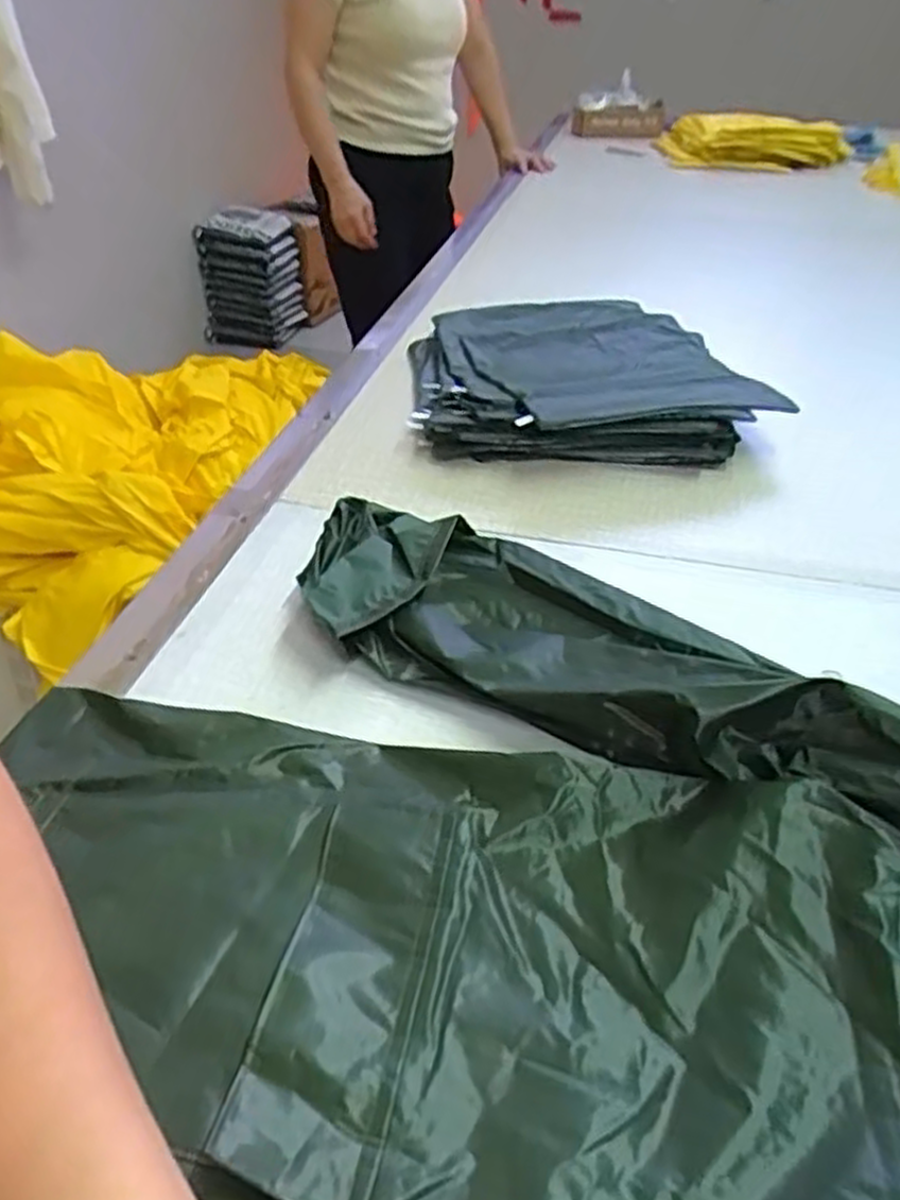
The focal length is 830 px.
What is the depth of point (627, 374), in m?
0.89
